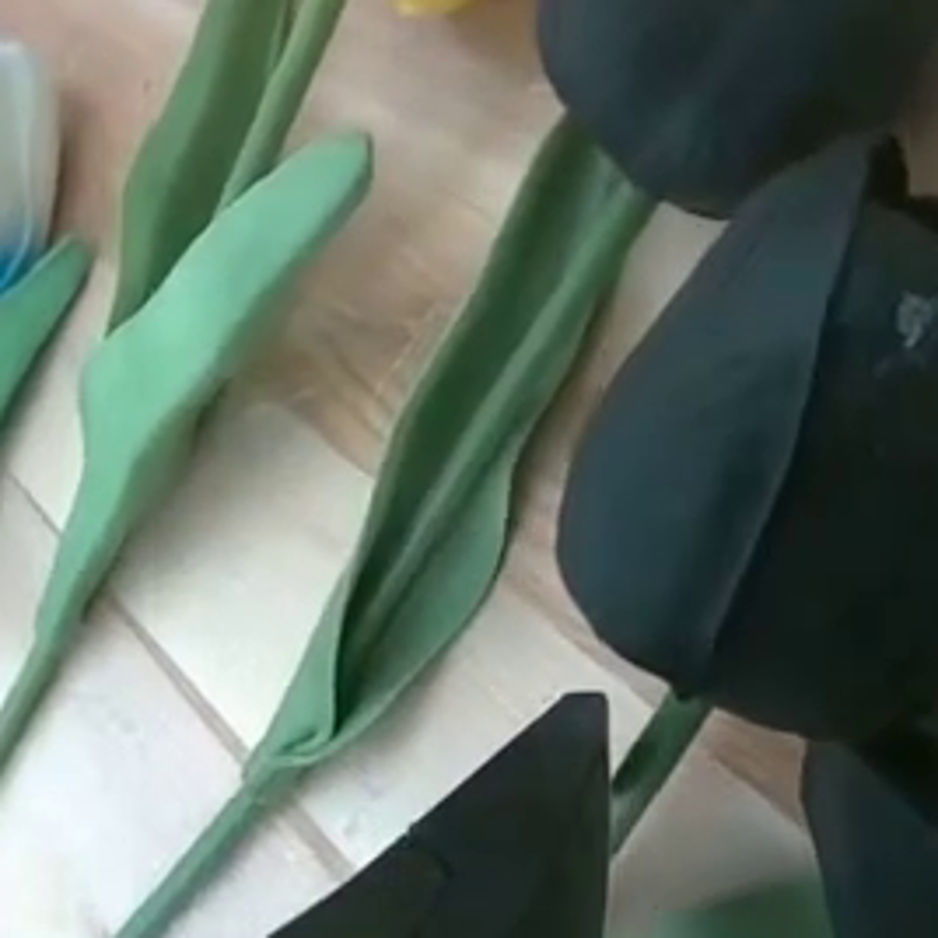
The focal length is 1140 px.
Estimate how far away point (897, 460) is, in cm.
7.5
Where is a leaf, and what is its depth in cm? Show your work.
Pixel: (194, 141)
Opposite edges: (162, 114), (239, 149)
Span in the image = sqrt((239 - 162)^2 + (149 - 114)^2) = 85 px
Physical span: about 1.1 cm
Distance from the camera = focal length * physical span / span in the image = 1140 * 1.1 / 85 = 14.8 cm
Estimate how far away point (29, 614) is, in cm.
19.6
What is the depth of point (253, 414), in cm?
16.4
